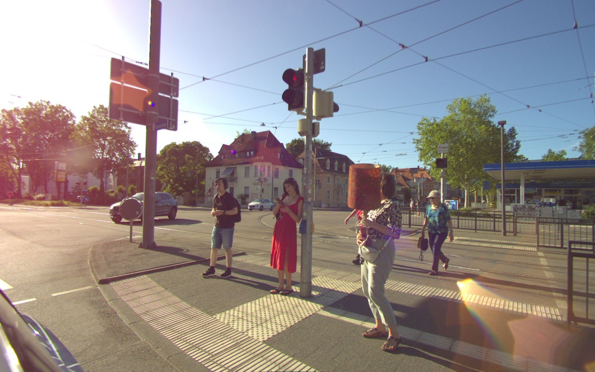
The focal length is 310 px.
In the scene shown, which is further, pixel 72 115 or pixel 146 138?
pixel 72 115

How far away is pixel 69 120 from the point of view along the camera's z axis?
7455 cm

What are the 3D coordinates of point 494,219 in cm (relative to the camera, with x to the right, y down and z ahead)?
(1773, 295, 2726)

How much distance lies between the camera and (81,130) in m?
58.1

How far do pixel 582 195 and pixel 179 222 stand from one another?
1893 inches

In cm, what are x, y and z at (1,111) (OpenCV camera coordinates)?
(-6717, -1646, 7114)

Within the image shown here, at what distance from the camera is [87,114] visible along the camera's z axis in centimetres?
5452

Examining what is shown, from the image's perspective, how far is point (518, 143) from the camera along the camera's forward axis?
145 ft

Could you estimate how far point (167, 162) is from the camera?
58.4 metres

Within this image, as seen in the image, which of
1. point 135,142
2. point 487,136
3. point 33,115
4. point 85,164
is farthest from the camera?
point 33,115

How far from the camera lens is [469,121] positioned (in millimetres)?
46056

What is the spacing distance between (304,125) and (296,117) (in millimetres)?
155

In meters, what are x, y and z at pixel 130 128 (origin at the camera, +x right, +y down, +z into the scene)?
(-29.91, -10.06, 57.12)

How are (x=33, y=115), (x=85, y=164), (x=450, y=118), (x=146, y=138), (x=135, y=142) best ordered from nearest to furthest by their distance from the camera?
(x=146, y=138), (x=450, y=118), (x=135, y=142), (x=85, y=164), (x=33, y=115)

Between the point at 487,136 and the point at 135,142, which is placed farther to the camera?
the point at 135,142

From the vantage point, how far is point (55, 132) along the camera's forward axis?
67055 mm

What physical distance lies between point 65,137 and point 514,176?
79.6m

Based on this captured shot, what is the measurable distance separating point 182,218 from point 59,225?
6.96 m

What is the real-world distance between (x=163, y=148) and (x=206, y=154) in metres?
9.65

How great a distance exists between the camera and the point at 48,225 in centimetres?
1378

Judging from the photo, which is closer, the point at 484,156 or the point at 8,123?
the point at 484,156

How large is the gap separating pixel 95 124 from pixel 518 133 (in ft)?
221

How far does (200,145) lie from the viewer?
63.0 meters
